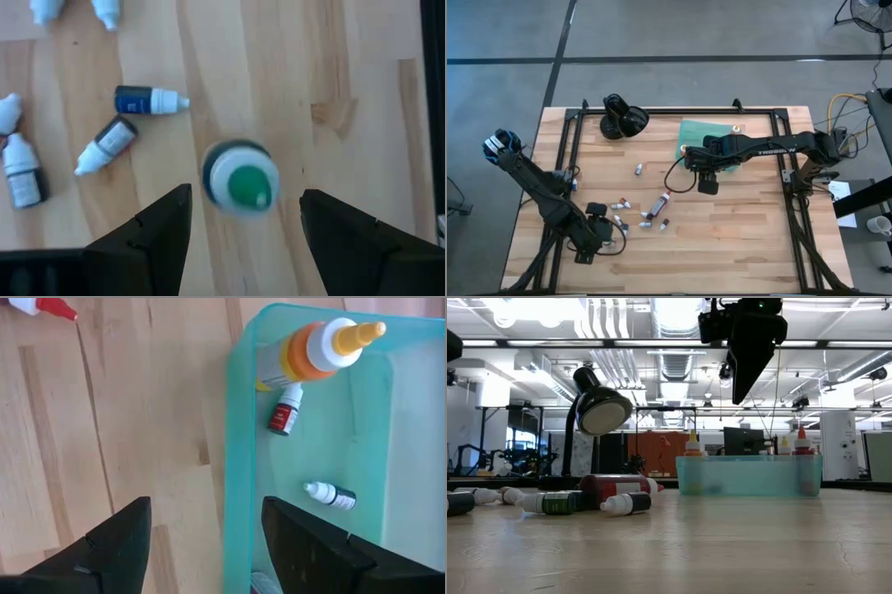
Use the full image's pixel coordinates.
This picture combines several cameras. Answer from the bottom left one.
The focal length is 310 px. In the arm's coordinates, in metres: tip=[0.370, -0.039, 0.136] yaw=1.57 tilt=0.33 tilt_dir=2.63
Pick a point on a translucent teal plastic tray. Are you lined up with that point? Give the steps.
Translucent teal plastic tray: pixel (235, 480)
Where the gripper would land: (168, 472)
Gap right in the picture ≈ 0.057 m
Gap up in the picture ≈ -0.008 m
Picture right, in the arm's axes = (cos(yaw), sin(yaw)) = (cos(1.57), sin(1.57)) = (0.001, 1.000)
Picture up, in the arm's axes = (-sin(yaw), cos(yaw)) = (-1.000, 0.001)
Move = gap right * picture right + gap up * picture up = 0.057 * (0.001, 1.000) + (-0.008) * (-1.000, 0.001) = (0.008, 0.057) m
Goal = tip + move = (0.370, -0.039) + (0.008, 0.057) = (0.378, 0.018) m
Length of the move = sqrt(0.008^2 + 0.057^2) = 0.058 m
Lined up (within 0.02 m)? 0.058 >= 0.02, so no
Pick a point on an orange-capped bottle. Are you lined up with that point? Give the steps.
Orange-capped bottle: pixel (317, 350)
Where the gripper would land: (168, 472)
Gap right in the picture ≈ 0.075 m
Gap up in the picture ≈ 0.077 m
Picture right, in the arm's axes = (cos(yaw), sin(yaw)) = (cos(1.57), sin(1.57)) = (0.001, 1.000)
Picture up, in the arm's axes = (-sin(yaw), cos(yaw)) = (-1.000, 0.001)
Move = gap right * picture right + gap up * picture up = 0.075 * (0.001, 1.000) + 0.077 * (-1.000, 0.001) = (-0.077, 0.075) m
Goal = tip + move = (0.370, -0.039) + (-0.077, 0.075) = (0.293, 0.036) m
Length of the move = sqrt((-0.077)^2 + 0.075^2) = 0.107 m
Lined up (within 0.02 m)? 0.107 >= 0.02, so no
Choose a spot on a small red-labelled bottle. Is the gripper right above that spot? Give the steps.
Small red-labelled bottle: pixel (285, 414)
Where the gripper would land: (168, 472)
Gap right in the picture ≈ 0.097 m
Gap up in the picture ≈ 0.048 m
Picture right, in the arm's axes = (cos(yaw), sin(yaw)) = (cos(1.57), sin(1.57)) = (0.001, 1.000)
Picture up, in the arm's axes = (-sin(yaw), cos(yaw)) = (-1.000, 0.001)
Move = gap right * picture right + gap up * picture up = 0.097 * (0.001, 1.000) + 0.048 * (-1.000, 0.001) = (-0.048, 0.097) m
Goal = tip + move = (0.370, -0.039) + (-0.048, 0.097) = (0.322, 0.058) m
Length of the move = sqrt((-0.048)^2 + 0.097^2) = 0.108 m
Lined up (within 0.02 m)? 0.108 >= 0.02, so no
